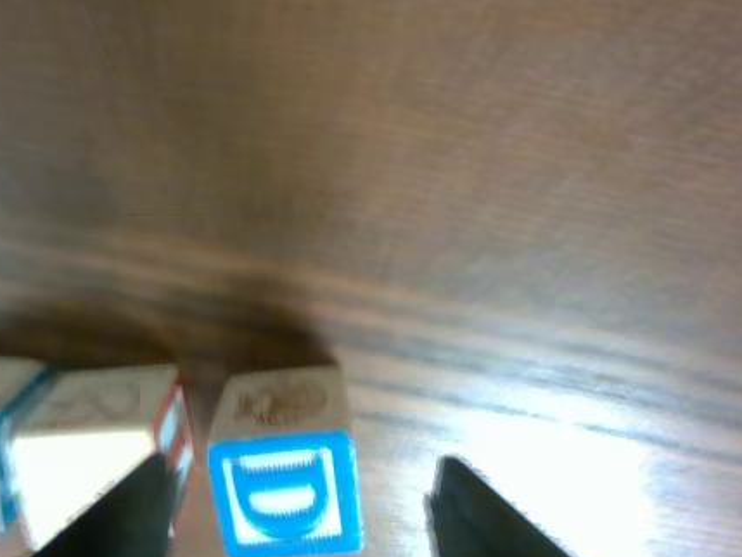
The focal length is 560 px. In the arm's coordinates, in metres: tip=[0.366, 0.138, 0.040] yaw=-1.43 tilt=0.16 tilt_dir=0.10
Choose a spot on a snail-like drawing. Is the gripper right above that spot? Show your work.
Snail-like drawing: at (284, 402)
Spot straight below the gripper: (300, 428)
Gap right in the image ≈ -0.004 m
Gap up in the image ≈ 0.000 m
Image right, in the arm's axes = (cos(yaw), sin(yaw)) = (cos(-1.43), sin(-1.43)) = (0.140, -0.990)
Image up, in the arm's axes = (-sin(yaw), cos(yaw)) = (0.990, 0.140)
Move = gap right × image right + gap up × image up = -0.004 × (0.140, -0.990) + 0.000 × (0.990, 0.140) = (-0.001, 0.004) m
New position = tip + move = (0.366, 0.138) + (-0.001, 0.004) = (0.365, 0.142) m
Distance to move = √((-0.001)² + 0.004²) = 0.004 m
Lined up (within 0.02 m)? 0.004 < 0.02, so yes
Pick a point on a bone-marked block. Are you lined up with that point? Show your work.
Bone-marked block: at (281, 454)
Spot straight below the gripper: (300, 428)
Gap right in the image ≈ -0.005 m
Gap up in the image ≈ -0.004 m
Image right, in the arm's axes = (cos(yaw), sin(yaw)) = (cos(-1.43), sin(-1.43)) = (0.140, -0.990)
Image up, in the arm's axes = (-sin(yaw), cos(yaw)) = (0.990, 0.140)
Move = gap right × image right + gap up × image up = -0.005 × (0.140, -0.990) + (-0.004) × (0.990, 0.140) = (-0.005, 0.004) m
New position = tip + move = (0.366, 0.138) + (-0.005, 0.004) = (0.361, 0.142) m
Distance to move = √((-0.005)² + 0.004²) = 0.006 m
Lined up (within 0.02 m)? 0.006 < 0.02, so yes
